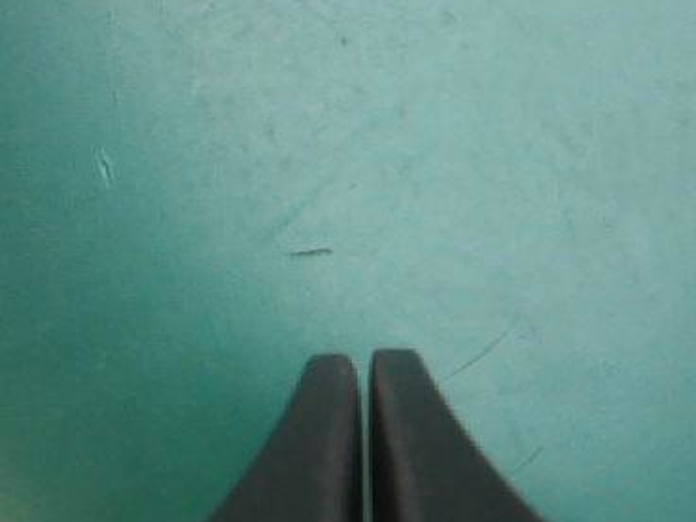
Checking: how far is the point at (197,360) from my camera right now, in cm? 20.7 cm
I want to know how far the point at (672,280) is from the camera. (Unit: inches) 8.3 in
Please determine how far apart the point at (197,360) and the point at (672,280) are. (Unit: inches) 4.2 in
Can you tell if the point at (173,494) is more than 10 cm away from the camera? yes
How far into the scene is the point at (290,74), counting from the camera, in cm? 21.7 cm
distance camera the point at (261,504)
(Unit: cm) 8.4 cm
